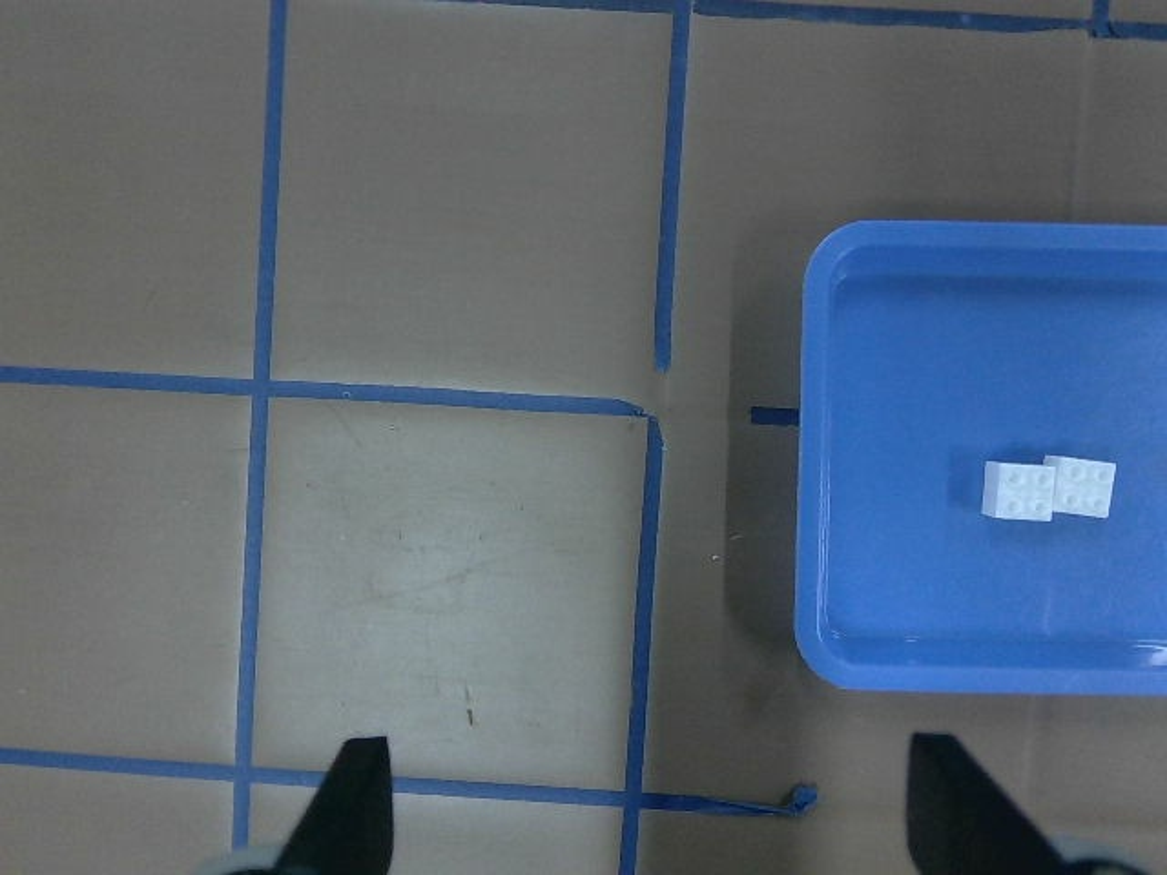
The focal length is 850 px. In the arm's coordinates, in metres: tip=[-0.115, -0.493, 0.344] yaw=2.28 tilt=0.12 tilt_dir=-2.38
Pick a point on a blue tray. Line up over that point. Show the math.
Blue tray: pixel (967, 345)
Where the gripper would land: (618, 539)
Error right in the image ≈ 0.210 m
Error up in the image ≈ 0.113 m
Image right, in the arm's axes = (cos(yaw), sin(yaw)) = (cos(2.28), sin(2.28)) = (-0.651, 0.759)
Image up, in the arm's axes = (-sin(yaw), cos(yaw)) = (-0.759, -0.651)
Move = error right × image right + error up × image up = 0.210 × (-0.651, 0.759) + 0.113 × (-0.759, -0.651) = (-0.222, 0.086) m
Target = tip + move = (-0.115, -0.493) + (-0.222, 0.086) = (-0.337, -0.407) m
Length of the move = √((-0.222)² + 0.086²) = 0.238 m
Lined up to begin with (within 0.02 m)? 0.238 ≥ 0.02, so no
